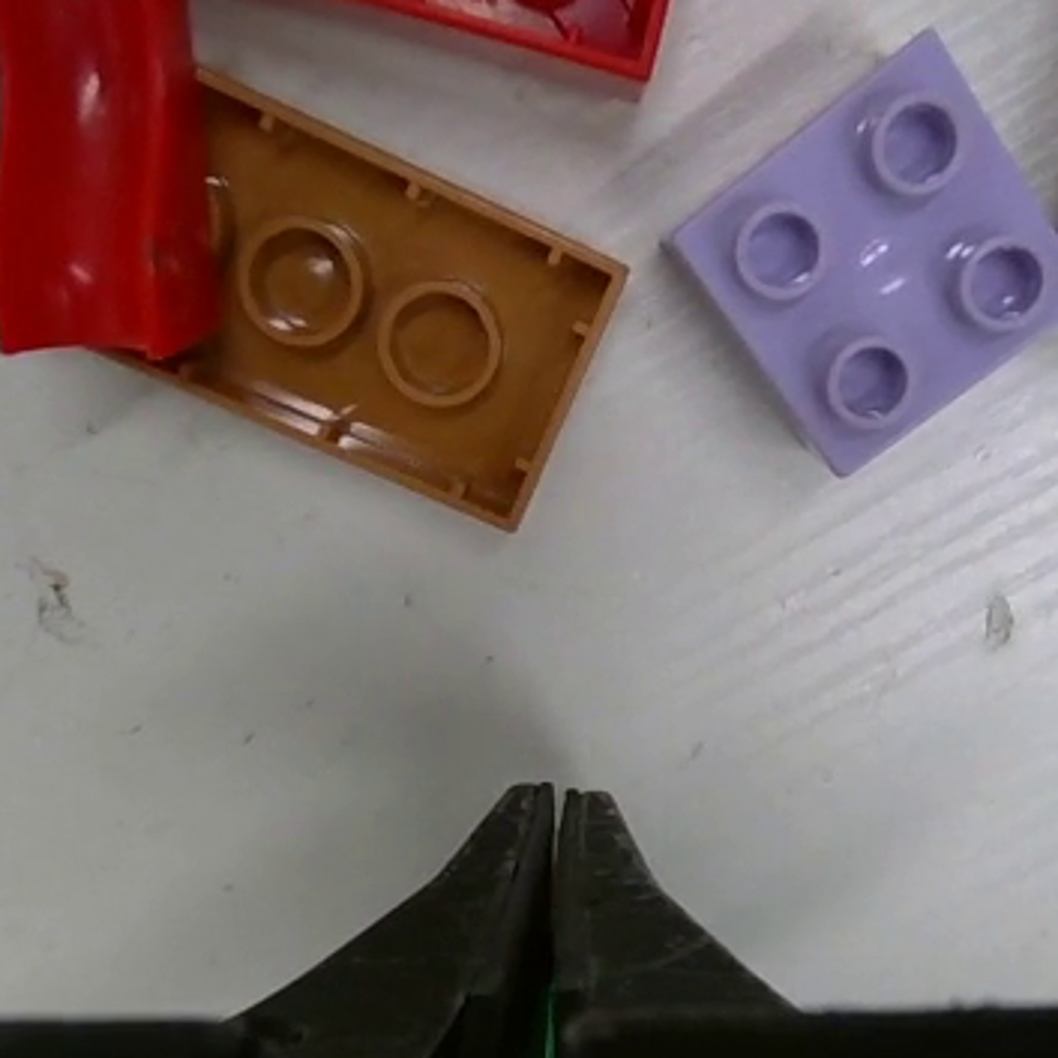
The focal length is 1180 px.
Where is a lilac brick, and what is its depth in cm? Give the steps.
Pixel: (882, 250)
Opposite edges: (750, 353), (1014, 161)
Apparent size = √((1014 - 750)² + (353 - 161)²) = 326 px
True size ≈ 3.2 cm
Depth = focal length · true size / apparent size = 1180 · 3.2 / 326 = 11.6 cm
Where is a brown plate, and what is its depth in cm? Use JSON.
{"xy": [385, 337], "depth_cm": 12.5}
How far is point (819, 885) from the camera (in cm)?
16.3
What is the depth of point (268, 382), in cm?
13.3
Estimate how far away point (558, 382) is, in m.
0.132
